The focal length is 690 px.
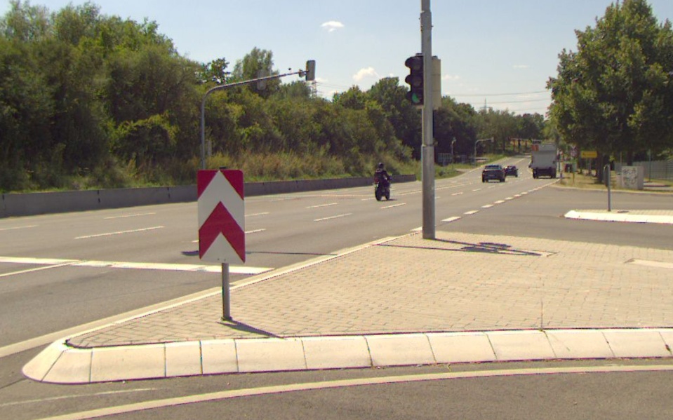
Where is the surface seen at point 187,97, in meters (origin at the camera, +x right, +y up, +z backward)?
(-8.51, 6.17, -38.99)

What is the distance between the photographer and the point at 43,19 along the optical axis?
51815 millimetres

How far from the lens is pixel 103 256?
36.7 feet

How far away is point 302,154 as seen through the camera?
176 ft

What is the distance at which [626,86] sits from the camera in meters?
39.2

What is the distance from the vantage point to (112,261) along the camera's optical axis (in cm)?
1040

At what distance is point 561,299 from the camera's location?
6931mm

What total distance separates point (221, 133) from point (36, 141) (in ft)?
55.6

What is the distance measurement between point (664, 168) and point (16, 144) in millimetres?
63028

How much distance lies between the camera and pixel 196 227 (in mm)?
5838

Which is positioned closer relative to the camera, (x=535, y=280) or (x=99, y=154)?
(x=535, y=280)

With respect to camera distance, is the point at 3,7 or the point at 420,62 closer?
the point at 420,62

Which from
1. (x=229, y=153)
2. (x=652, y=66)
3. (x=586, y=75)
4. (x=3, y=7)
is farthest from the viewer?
(x=3, y=7)

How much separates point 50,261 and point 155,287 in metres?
3.29

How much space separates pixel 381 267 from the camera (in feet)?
28.0

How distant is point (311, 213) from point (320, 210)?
1561 mm

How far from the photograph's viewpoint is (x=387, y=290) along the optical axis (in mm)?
7120

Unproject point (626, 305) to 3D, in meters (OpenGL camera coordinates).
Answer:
(2.76, -0.87, -6.71)

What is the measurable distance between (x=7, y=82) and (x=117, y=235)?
59.6 feet

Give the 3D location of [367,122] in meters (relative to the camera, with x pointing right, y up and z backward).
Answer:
(3.21, 8.90, -72.55)

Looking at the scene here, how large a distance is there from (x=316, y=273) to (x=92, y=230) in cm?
953

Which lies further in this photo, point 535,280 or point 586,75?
point 586,75

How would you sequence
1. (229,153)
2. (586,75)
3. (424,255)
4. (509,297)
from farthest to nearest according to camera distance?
1. (229,153)
2. (586,75)
3. (424,255)
4. (509,297)
